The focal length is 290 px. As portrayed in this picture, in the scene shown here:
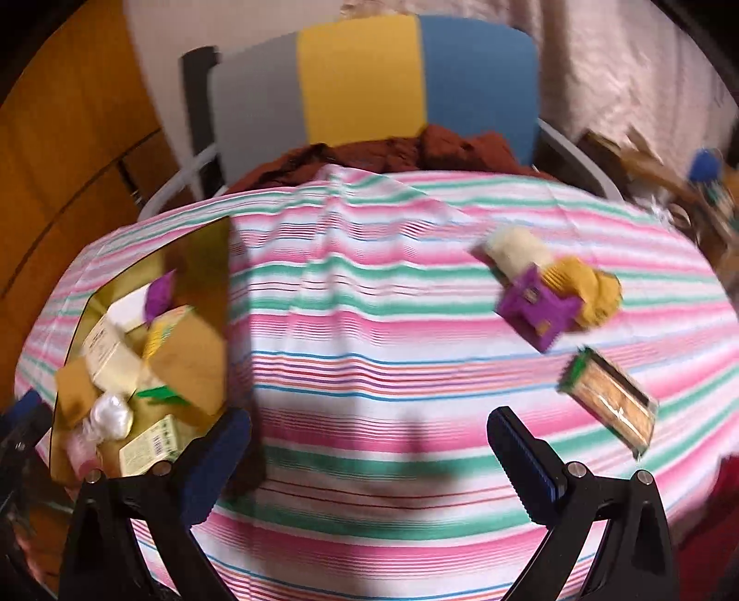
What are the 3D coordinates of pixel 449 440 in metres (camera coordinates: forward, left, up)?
(0.177, -0.056, -0.080)

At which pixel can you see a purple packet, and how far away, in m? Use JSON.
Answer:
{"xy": [538, 309], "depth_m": 0.199}

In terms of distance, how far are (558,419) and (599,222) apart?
320 millimetres

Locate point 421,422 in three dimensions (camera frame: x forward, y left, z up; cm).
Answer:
(18.7, -3.8, -6.9)

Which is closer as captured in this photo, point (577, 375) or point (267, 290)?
point (577, 375)

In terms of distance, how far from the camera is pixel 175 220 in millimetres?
425

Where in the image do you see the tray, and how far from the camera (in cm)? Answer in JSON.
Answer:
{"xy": [217, 258], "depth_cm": 31.3}

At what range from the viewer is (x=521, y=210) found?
31.4 cm

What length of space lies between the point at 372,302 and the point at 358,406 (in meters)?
0.097

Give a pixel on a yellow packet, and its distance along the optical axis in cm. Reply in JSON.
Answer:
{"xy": [589, 288], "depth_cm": 18.2}

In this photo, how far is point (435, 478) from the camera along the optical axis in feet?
0.529

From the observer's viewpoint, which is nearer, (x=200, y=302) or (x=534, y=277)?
(x=534, y=277)

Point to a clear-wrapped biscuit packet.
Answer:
[610,402]

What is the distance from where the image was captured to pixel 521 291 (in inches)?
8.50

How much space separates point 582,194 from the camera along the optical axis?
0.318 metres

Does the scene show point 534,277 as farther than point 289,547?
Yes

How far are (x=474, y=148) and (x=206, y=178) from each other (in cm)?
107.8

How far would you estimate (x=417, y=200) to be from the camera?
0.329 metres

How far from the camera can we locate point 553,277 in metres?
0.205

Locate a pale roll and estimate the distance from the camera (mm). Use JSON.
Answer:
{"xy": [517, 249], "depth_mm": 233}

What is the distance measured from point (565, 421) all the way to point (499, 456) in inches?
5.17

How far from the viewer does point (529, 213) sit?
1.019 feet
